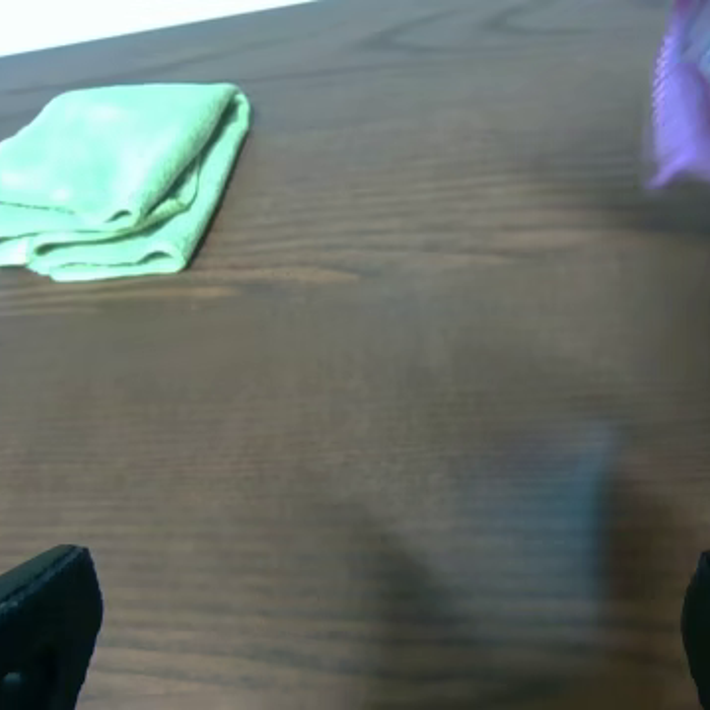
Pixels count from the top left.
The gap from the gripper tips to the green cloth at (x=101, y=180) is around 33.2 centimetres.
